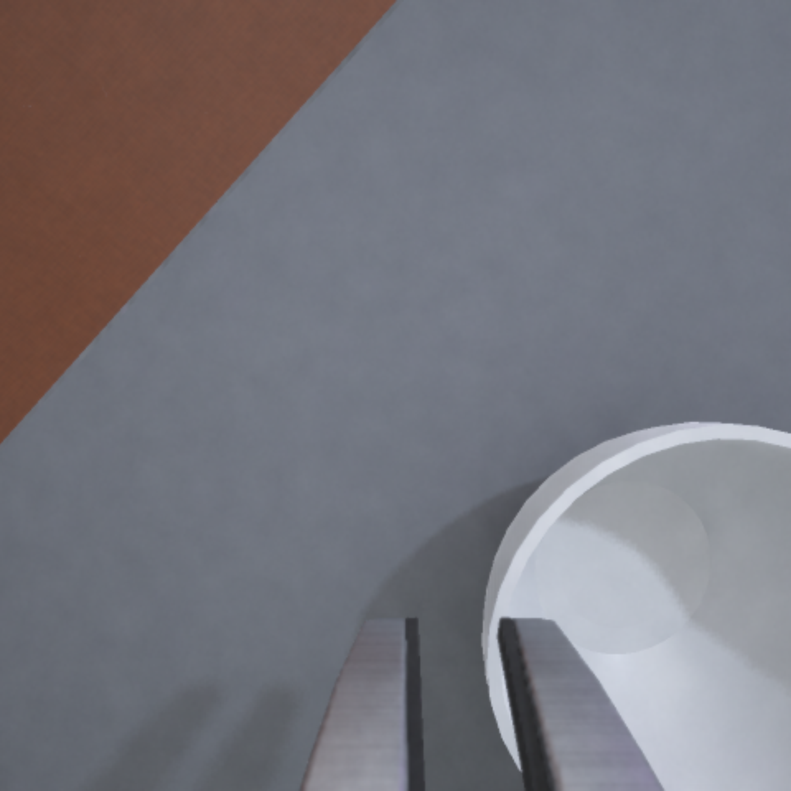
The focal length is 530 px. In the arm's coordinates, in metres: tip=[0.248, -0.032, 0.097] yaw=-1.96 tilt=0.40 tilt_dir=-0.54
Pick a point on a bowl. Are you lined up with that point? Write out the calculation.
Bowl: pixel (722, 602)
Where the gripper would land: (418, 502)
Offset right in the image ≈ 0.090 m
Offset up in the image ≈ -0.030 m
Image right, in the arm's axes = (cos(yaw), sin(yaw)) = (cos(-1.96), sin(-1.96)) = (-0.379, -0.925)
Image up, in the arm's axes = (-sin(yaw), cos(yaw)) = (0.925, -0.379)
Move = offset right × image right + offset up × image up = 0.090 × (-0.379, -0.925) + (-0.030) × (0.925, -0.379) = (-0.062, -0.072) m
New position = tip + move = (0.248, -0.032) + (-0.062, -0.072) = (0.186, -0.104) m
Length of the move = √((-0.062)² + (-0.072)²) = 0.095 m
Lined up (within 0.02 m)? 0.095 ≥ 0.02, so no
